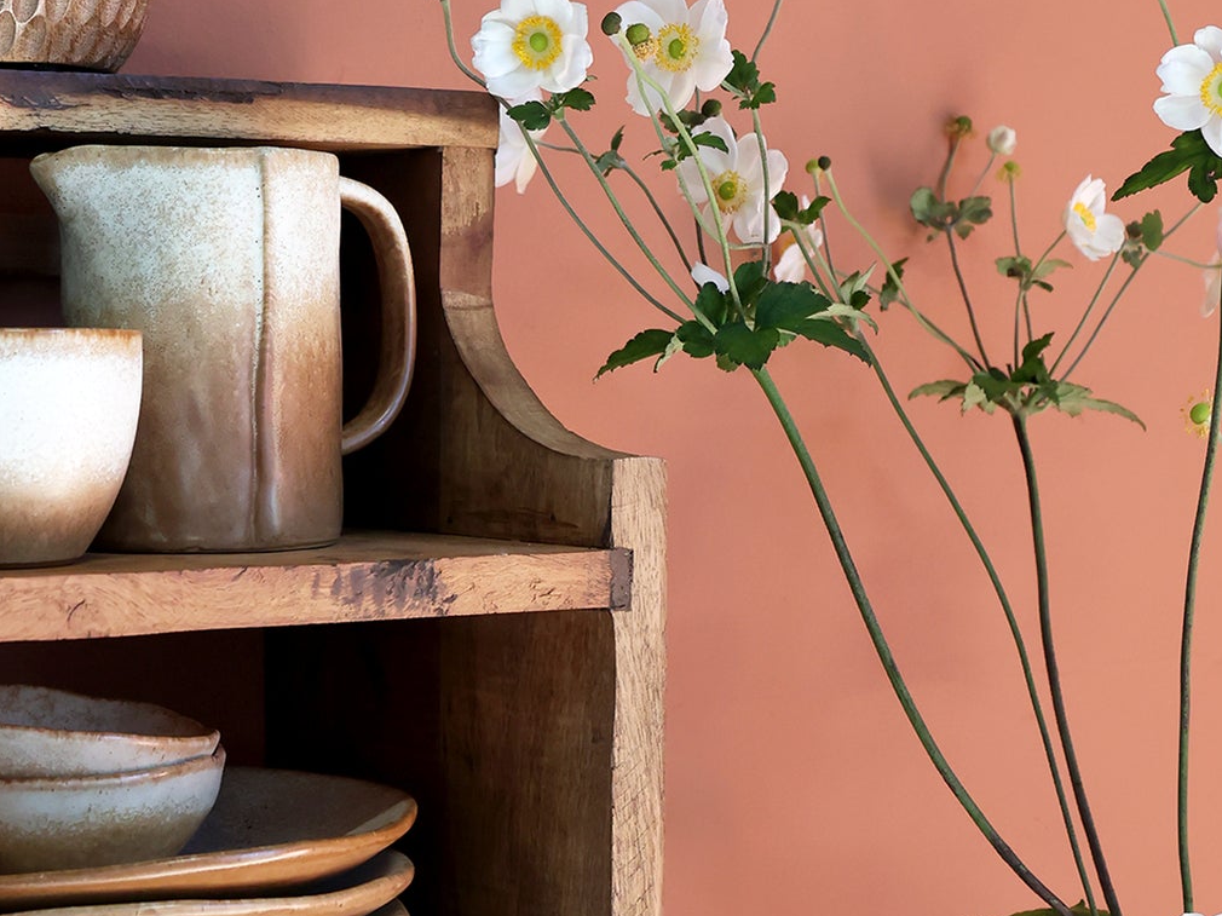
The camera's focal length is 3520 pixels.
<question>Would a ruler show the ceramic pitcher seen at (230, 333) as wider than 7 cm? Answer yes or no.</question>
<answer>Yes.</answer>
<question>How far is the ceramic pitcher seen at (230, 333) from where the picture was taken? Tell me briefly.</question>
<answer>Approximately 116.6 cm.</answer>
<question>please estimate depth for the brown glazed plate seen at (213, 858)
Tell me briefly.</question>
<answer>Around 110.9 cm.</answer>
